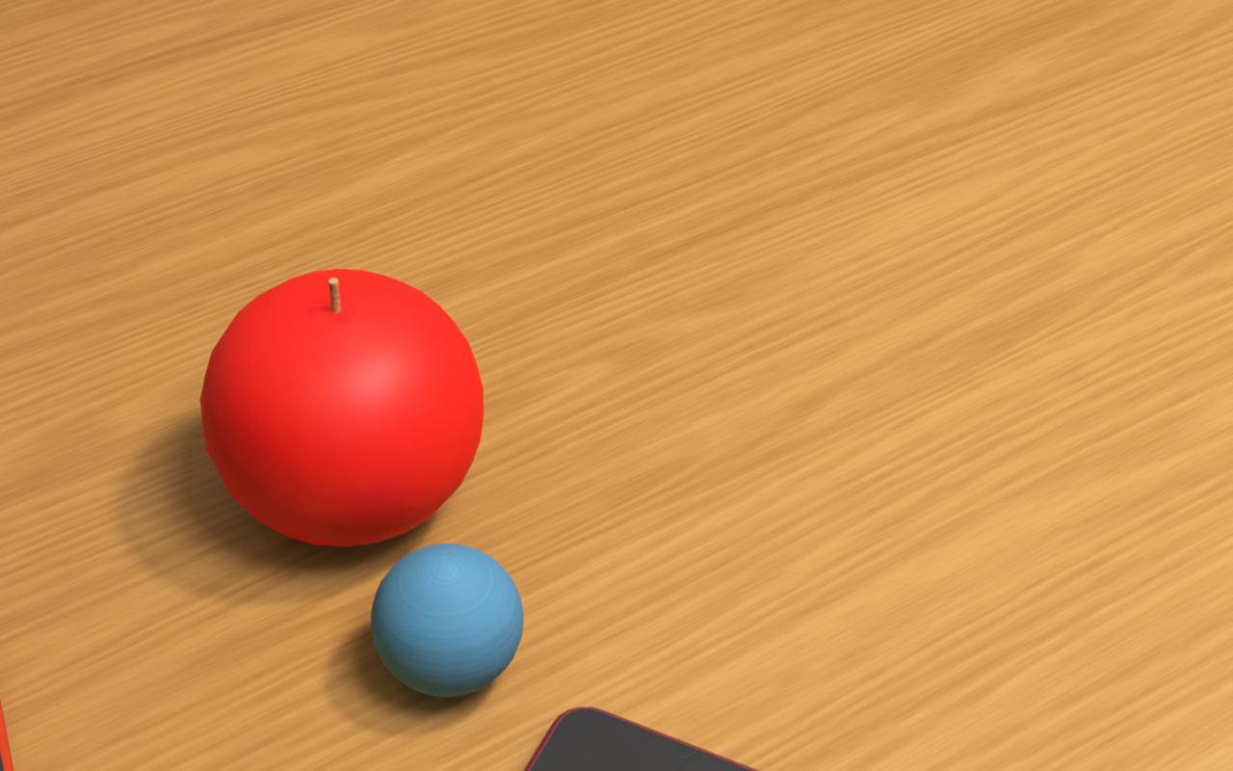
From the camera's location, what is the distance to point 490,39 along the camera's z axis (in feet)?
2.567

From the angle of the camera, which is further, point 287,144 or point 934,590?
point 287,144

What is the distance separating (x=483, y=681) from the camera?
1.789ft

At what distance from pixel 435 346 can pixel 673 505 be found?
9.2 cm

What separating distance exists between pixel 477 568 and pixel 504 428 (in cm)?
9.8

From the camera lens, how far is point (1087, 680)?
571 millimetres

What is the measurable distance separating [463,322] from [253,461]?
4.99 inches

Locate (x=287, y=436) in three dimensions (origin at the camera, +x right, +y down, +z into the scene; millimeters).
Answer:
(-85, 13, 551)

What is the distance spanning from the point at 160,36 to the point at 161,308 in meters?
0.152

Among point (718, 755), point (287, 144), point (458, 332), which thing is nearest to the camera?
point (718, 755)

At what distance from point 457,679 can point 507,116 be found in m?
0.269

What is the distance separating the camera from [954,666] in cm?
57.3

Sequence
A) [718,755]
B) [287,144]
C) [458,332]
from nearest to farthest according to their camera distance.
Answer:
[718,755] → [458,332] → [287,144]

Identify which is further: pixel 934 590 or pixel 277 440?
pixel 934 590

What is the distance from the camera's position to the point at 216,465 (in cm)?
57.3

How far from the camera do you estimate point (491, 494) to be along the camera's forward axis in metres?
0.614

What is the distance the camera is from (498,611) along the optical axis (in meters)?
0.540

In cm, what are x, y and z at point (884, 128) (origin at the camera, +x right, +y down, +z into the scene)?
(9.5, -9.1, 75.0)

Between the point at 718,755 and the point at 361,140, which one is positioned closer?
the point at 718,755

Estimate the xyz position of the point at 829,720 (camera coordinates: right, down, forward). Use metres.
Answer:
(0.056, 0.088, 0.559)

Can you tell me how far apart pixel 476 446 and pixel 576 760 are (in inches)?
3.76

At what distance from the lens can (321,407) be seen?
0.549m

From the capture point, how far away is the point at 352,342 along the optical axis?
55.6 centimetres
